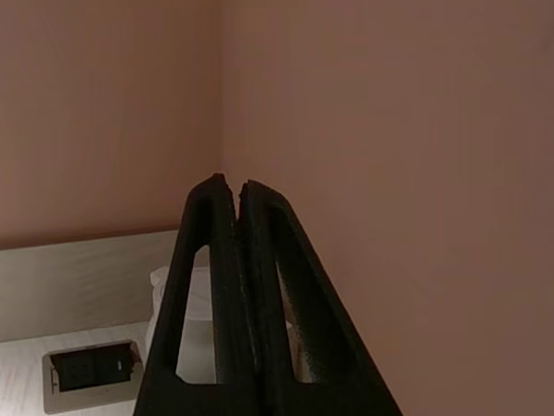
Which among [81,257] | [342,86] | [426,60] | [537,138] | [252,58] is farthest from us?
[81,257]

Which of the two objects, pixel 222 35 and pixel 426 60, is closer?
pixel 426 60

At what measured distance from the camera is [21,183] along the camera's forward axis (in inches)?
30.79

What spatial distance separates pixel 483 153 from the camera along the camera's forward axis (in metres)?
0.374

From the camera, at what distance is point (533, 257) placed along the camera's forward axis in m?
0.346

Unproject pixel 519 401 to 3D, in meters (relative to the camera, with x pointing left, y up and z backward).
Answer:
(-0.139, -0.113, -0.367)

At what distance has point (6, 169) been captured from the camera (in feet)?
2.515

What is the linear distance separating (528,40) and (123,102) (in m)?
0.568

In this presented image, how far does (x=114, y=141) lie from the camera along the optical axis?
2.642 ft

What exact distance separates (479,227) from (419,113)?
91 millimetres

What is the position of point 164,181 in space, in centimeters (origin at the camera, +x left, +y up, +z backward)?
(16.5, 3.9, -85.6)

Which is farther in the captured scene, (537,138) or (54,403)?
(54,403)

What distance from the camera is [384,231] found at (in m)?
0.480

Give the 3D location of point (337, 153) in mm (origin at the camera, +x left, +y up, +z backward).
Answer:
(-50, 47, -537)

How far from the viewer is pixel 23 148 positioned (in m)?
0.764

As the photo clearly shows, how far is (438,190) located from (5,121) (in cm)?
57.3

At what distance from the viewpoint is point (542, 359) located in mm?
347

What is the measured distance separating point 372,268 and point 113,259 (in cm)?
47.5

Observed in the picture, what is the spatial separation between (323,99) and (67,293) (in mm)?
508

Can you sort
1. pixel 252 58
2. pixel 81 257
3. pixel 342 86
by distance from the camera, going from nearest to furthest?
1. pixel 342 86
2. pixel 252 58
3. pixel 81 257

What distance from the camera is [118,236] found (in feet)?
2.783

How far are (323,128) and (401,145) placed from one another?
119mm

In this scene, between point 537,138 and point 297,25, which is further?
point 297,25
